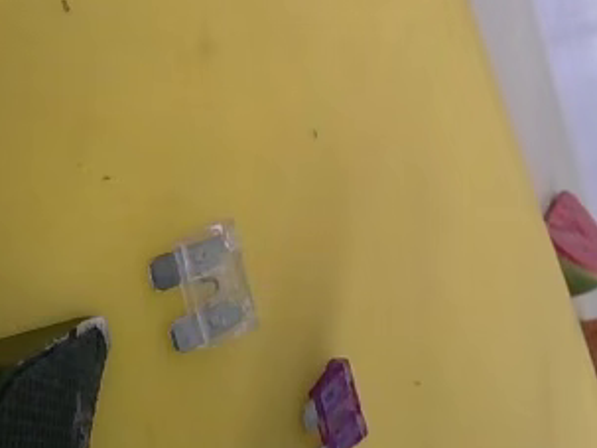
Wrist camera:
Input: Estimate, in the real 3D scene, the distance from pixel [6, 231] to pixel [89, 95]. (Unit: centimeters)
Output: approx 2.6 cm
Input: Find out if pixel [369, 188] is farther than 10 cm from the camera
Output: Yes.
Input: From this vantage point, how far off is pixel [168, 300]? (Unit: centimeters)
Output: Around 11.5 cm.
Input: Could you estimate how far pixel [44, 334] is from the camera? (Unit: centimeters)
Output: I'd say 8.8 cm.
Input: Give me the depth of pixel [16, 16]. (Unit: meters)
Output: Depth: 0.099 m.
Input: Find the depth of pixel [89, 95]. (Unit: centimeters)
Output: It's roughly 10.8 cm from the lens.
